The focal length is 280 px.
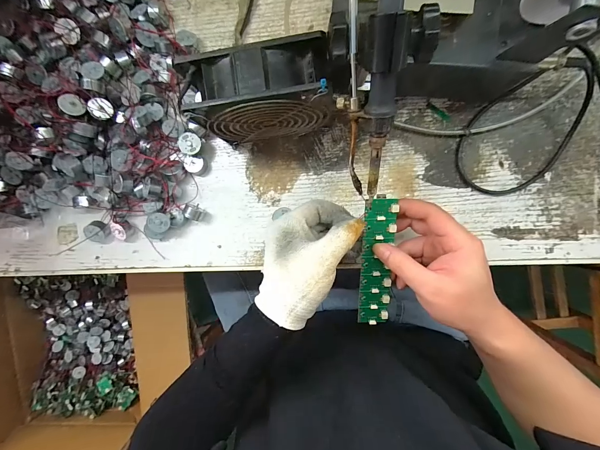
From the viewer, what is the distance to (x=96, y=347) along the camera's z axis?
0.587 m

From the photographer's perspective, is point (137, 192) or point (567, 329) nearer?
point (137, 192)

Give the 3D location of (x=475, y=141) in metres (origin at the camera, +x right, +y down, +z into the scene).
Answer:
(0.194, -0.093, 0.305)

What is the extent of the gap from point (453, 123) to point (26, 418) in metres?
0.931

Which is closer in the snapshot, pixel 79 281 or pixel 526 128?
pixel 526 128

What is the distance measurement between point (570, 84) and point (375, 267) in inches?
11.16

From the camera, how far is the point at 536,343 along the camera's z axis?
0.261 metres

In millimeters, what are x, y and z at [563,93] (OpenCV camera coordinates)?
(278, -139, 292)

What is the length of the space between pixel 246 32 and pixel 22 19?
0.872 ft

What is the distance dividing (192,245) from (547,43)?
1.276 ft

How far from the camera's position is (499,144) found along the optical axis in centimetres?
30.3

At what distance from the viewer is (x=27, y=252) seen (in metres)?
0.357

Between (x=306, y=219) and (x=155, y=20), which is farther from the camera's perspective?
(x=155, y=20)

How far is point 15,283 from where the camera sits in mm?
547

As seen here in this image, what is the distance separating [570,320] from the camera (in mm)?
833

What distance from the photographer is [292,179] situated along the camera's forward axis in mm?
327

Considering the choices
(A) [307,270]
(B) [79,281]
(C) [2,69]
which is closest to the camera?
(A) [307,270]

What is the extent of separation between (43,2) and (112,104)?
128 mm

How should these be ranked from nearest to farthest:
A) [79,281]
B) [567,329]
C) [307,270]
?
[307,270], [79,281], [567,329]

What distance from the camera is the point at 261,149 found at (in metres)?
0.329

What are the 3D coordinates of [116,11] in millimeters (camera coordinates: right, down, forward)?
(-206, -240, 310)

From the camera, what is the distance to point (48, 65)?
12.29 inches

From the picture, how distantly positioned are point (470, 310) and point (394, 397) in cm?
12.3
